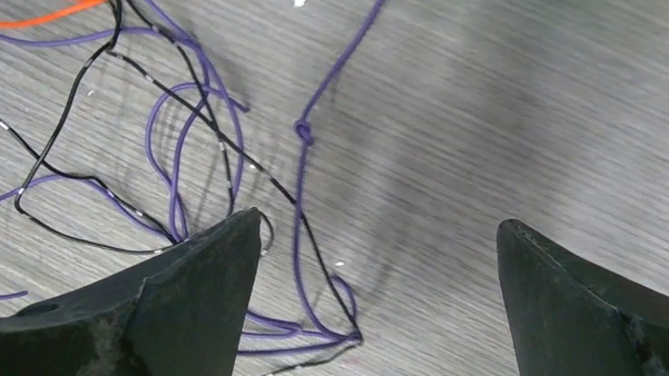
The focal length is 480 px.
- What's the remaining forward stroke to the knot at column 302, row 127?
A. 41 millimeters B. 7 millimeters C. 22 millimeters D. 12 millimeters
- A. 41 millimeters
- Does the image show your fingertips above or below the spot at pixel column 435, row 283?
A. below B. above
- B. above
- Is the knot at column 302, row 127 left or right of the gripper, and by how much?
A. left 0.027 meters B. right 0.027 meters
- A. left 0.027 meters
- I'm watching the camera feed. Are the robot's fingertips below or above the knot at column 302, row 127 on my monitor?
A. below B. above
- A. below
